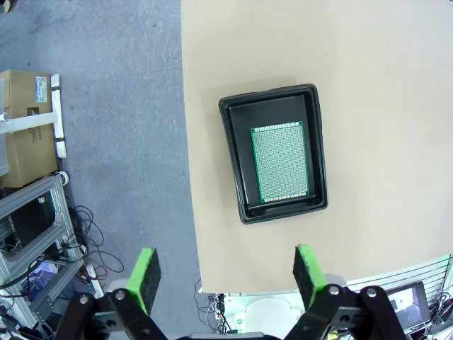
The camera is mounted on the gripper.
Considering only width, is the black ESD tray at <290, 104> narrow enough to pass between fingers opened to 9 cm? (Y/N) N
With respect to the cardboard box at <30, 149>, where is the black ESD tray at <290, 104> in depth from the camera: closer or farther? closer
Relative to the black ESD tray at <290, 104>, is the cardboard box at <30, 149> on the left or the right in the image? left
